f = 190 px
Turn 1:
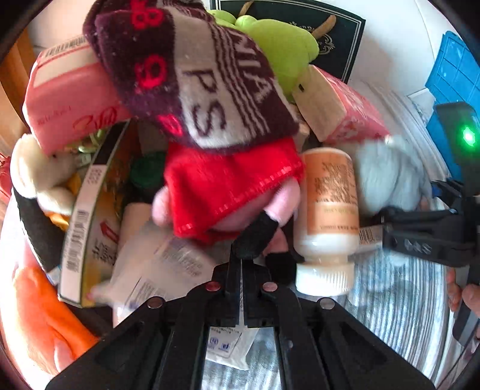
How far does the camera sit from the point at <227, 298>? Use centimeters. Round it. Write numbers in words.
seven centimetres
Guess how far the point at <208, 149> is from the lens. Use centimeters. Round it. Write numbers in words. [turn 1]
nine centimetres
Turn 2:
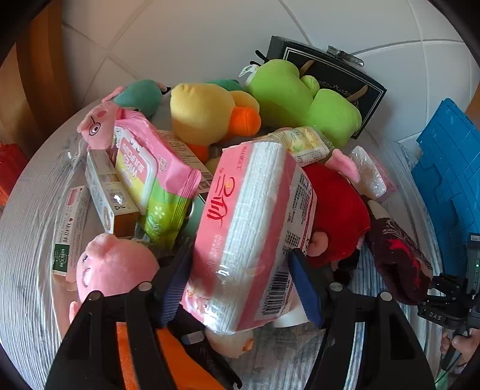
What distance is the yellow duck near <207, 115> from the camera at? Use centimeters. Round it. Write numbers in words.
seventeen centimetres
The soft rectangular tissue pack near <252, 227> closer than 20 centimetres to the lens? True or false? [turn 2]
true
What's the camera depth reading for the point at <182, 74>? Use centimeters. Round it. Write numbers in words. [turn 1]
six centimetres
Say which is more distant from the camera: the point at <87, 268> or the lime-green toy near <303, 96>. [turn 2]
the lime-green toy near <303, 96>
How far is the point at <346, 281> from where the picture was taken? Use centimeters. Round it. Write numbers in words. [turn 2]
twenty centimetres
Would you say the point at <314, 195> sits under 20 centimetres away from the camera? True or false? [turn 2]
true
